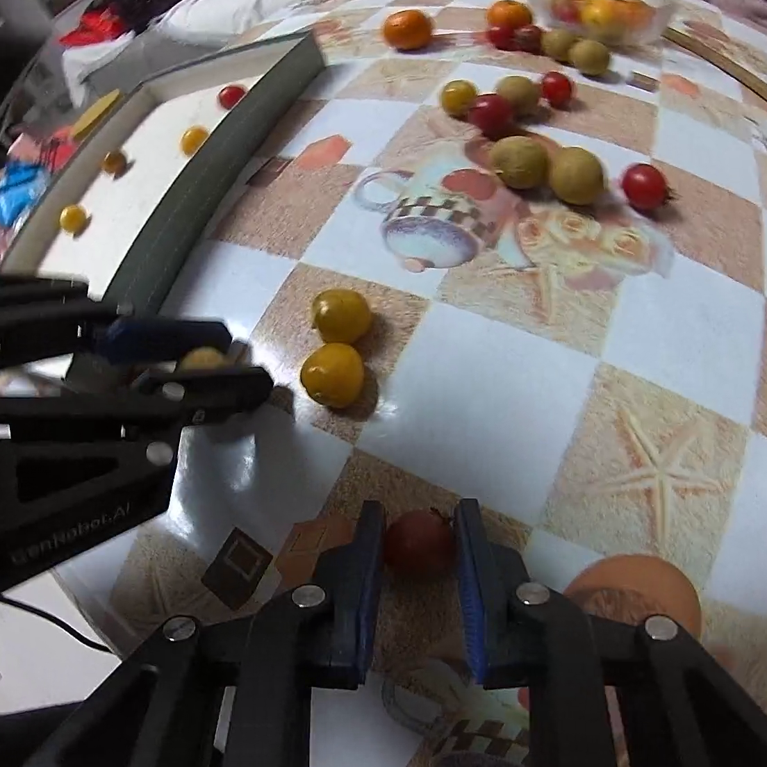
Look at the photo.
Say the depth of the yellow tomato near (332, 376). I need it in inches. Round it. Reply in plain English. -> The depth at the yellow tomato near (332, 376) is 5 in.
Is the yellow tomato near (332, 376) small enough across to fit a 0.4 in opening? -> no
need distance the red cherry tomato near (645, 187) to the yellow tomato near (332, 376)
I need it in inches. Round it. Reply in plain English. -> As the crow flies, the red cherry tomato near (645, 187) to the yellow tomato near (332, 376) is 6 in.
